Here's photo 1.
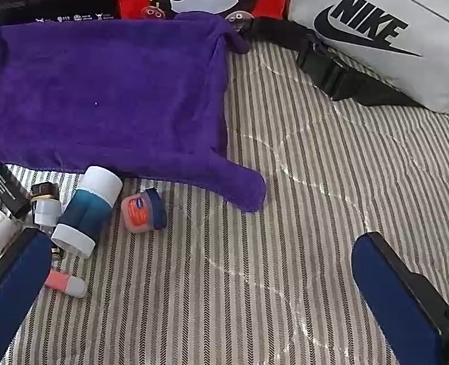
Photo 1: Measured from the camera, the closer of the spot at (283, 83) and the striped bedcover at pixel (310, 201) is the striped bedcover at pixel (310, 201).
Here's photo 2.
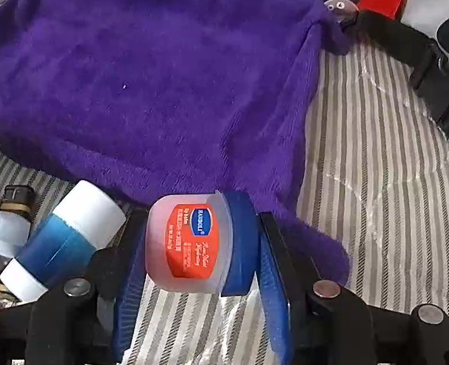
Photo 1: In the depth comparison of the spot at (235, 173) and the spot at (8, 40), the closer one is the spot at (235, 173).
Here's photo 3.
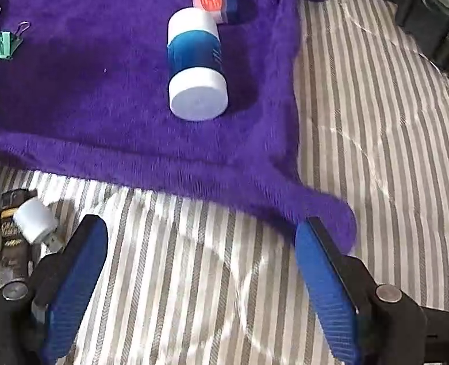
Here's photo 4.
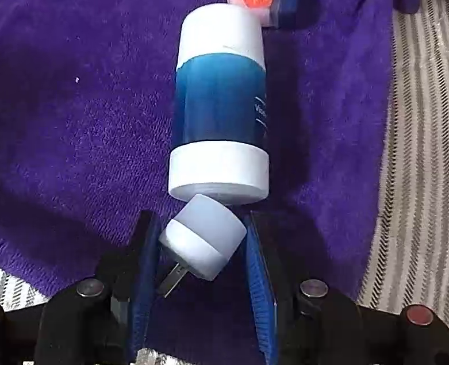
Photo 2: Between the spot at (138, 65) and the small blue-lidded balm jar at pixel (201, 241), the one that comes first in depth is the small blue-lidded balm jar at pixel (201, 241).
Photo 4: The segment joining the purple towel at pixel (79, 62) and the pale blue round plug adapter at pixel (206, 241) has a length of 12 cm.
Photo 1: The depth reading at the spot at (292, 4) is 42 cm.
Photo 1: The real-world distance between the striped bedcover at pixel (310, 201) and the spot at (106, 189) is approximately 18 cm.
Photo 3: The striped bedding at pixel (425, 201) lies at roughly 19 cm from the camera.
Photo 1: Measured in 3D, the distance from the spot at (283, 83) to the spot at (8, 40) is 39 cm.
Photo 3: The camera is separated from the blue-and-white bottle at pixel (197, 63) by 20 cm.
